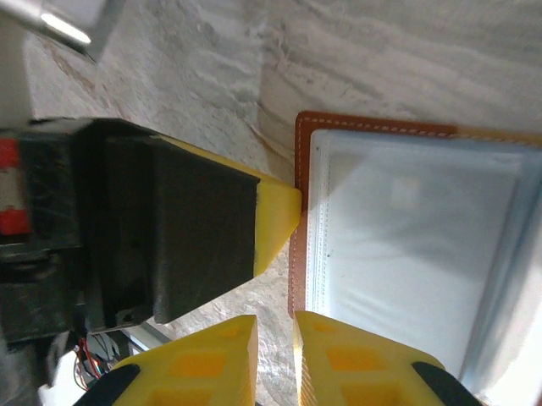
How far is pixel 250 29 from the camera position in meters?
0.133

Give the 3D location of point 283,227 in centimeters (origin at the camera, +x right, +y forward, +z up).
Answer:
(0.4, 12.8, -0.9)

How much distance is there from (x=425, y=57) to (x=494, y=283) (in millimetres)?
80

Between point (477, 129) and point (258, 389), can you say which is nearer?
point (477, 129)

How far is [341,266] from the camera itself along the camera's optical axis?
0.141 meters

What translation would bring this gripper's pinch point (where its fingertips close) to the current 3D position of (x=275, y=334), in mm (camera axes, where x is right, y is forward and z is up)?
(1, 97, -40)

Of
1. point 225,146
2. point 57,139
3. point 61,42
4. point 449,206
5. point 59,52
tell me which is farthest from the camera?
point 59,52

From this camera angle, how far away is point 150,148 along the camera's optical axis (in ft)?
0.308

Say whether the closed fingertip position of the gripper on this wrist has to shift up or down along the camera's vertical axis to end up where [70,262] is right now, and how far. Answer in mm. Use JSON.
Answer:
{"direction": "up", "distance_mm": 22}

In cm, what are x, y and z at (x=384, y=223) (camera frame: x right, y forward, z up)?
(4.2, 12.5, -0.8)

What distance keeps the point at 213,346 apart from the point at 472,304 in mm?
96

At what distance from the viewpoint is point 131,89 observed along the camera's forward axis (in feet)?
0.618

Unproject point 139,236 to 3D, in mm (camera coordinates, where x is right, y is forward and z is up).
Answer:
(-41, 103, -10)

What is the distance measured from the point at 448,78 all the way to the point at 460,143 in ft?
0.068

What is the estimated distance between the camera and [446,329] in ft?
0.395

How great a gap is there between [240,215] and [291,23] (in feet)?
0.245

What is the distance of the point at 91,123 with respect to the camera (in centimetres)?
9.8

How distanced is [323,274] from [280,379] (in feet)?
0.314

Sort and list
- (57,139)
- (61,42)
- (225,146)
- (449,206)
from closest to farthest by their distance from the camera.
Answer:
(57,139) → (61,42) → (449,206) → (225,146)

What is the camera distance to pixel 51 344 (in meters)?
0.081

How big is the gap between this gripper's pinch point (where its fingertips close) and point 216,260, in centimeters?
3.0

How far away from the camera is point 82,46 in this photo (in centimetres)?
8.8

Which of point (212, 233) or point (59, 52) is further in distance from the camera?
point (59, 52)

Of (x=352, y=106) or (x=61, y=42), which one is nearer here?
(x=61, y=42)

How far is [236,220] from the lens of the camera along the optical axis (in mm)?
108

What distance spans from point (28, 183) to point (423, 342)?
0.136 metres

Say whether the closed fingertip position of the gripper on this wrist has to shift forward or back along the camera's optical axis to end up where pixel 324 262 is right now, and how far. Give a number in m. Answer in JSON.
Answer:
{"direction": "forward", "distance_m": 0.052}
